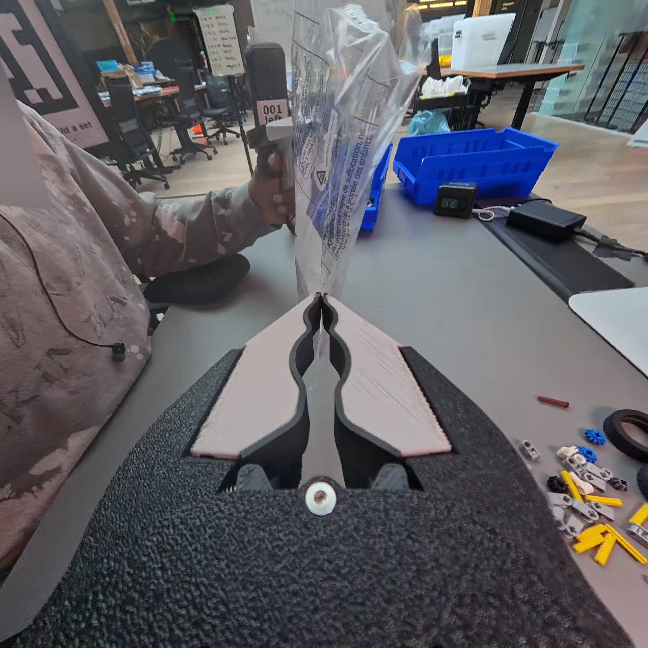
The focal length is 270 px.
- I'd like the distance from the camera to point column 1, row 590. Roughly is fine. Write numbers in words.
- twenty centimetres
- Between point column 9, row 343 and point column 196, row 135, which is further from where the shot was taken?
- point column 196, row 135
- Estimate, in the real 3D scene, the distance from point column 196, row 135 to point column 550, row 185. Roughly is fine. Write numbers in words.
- five hundred fifty-two centimetres
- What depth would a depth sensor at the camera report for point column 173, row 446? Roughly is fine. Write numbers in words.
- six centimetres
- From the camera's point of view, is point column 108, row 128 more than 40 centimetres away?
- yes
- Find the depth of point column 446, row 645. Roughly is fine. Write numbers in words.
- four centimetres
